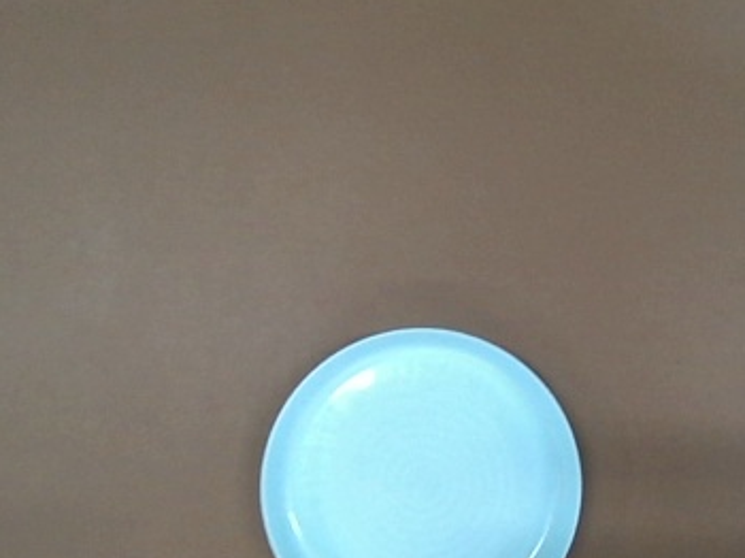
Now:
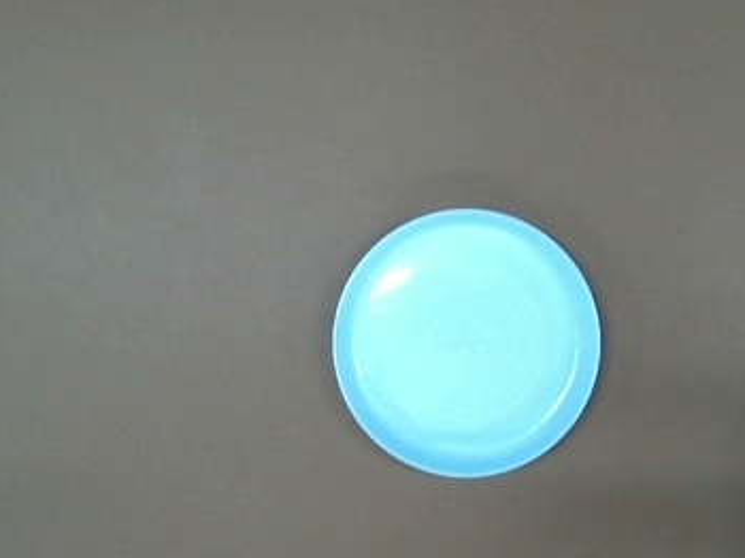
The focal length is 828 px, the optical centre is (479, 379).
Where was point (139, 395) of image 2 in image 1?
[25, 532]
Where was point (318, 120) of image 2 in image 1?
[258, 216]
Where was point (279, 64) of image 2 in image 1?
[217, 152]
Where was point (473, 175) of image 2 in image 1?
[437, 287]
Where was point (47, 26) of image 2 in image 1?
out of view
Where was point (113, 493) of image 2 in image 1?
out of view
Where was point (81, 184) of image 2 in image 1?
out of view
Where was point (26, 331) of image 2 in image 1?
out of view
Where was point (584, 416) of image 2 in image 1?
out of view
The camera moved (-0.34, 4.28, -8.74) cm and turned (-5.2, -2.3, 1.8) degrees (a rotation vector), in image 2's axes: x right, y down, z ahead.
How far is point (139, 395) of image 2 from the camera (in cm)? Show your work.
In image 1: (25, 532)
Lens distortion: small
Corrected for the turn = (25, 532) rotated by (5.2, 2.3, -1.8) degrees = (77, 466)
Parallax in y = 466 - 395 = 71 px
Pixels from centre = 466 - 379 = 87 px
Depth = (focal length · move down - pixels from centre · move ahead) / parallax = (828 · 4.28 - 87 · (-8.74)) / 71 = (3543.84 - (-760.38)) / 71 = 4304.22 / 71 = 60.6 cm
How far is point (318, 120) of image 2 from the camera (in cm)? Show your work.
In image 1: (258, 216)
Lens distortion: small
Corrected for the turn = (258, 216) rotated by (5.2, 2.3, -1.8) degrees = (283, 145)
Parallax in x = 283 - 318 = -35 px
Pixels from centre = 283 - 479 = -196 px
Depth = (focal length · move right - pixels from centre · move ahead) / parallax = (828 · (-0.34) - (-196) · (-8.74)) / (-35) = (-281.52 - 1713.04) / (-35) = -1994.56 / (-35) = 57.0 cm
